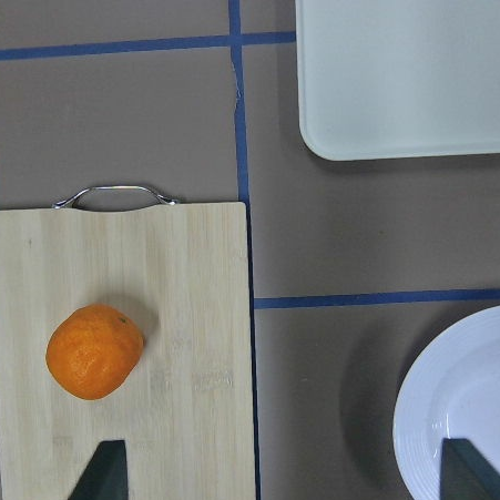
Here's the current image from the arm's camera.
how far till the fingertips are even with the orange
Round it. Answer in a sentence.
Along where the gripper points, the separation between its tips and the orange is 26 cm.

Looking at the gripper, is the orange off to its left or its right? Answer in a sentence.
With respect to the fingers, the orange is located on the left.

